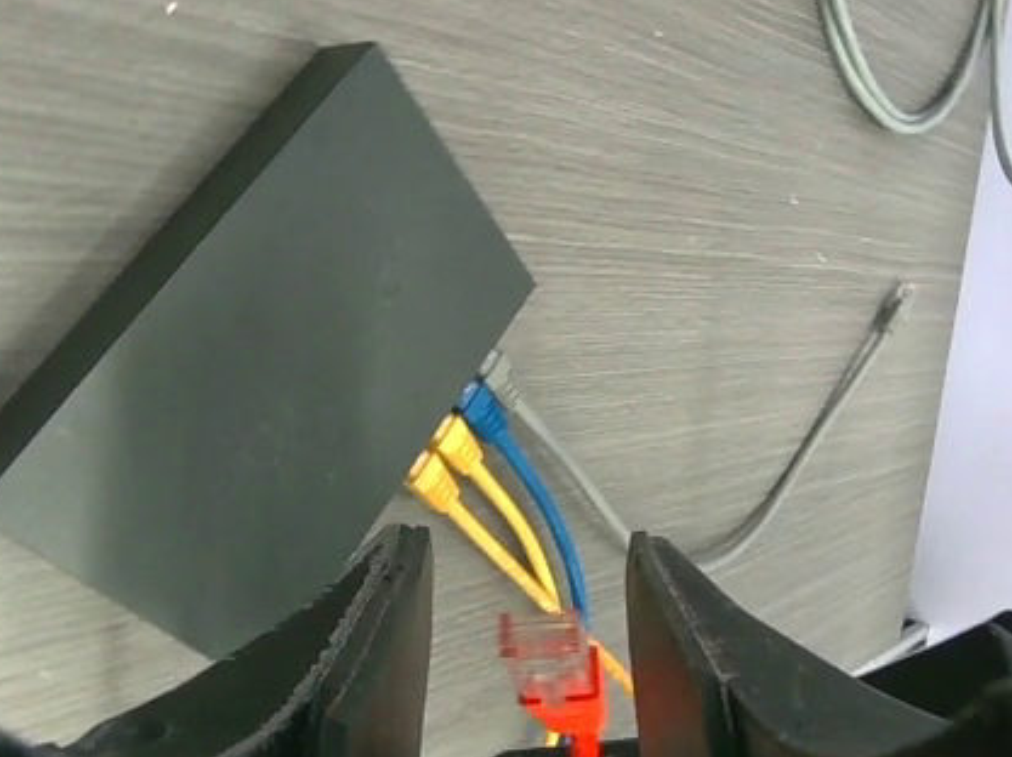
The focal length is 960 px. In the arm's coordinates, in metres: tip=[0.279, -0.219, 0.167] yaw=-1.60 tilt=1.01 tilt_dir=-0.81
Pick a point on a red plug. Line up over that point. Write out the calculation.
Red plug: at (552, 658)
Going straight down, the gripper lands at: (139, 427)
Offset right in the picture ≈ -0.001 m
Offset up in the picture ≈ -0.016 m
Picture right, in the arm's axes = (cos(yaw), sin(yaw)) = (cos(-1.60), sin(-1.60)) = (-0.029, -1.000)
Picture up, in the arm's axes = (-sin(yaw), cos(yaw)) = (1.000, -0.029)
Move = offset right · picture right + offset up · picture up = -0.001 · (-0.029, -1.000) + (-0.016) · (1.000, -0.029) = (-0.016, 0.001) m
Target = tip + move = (0.279, -0.219) + (-0.016, 0.001) = (0.263, -0.218) m
Length of the move = √((-0.016)² + 0.001²) = 0.016 m
Lined up already (within 0.02 m)? 0.016 < 0.02, so yes
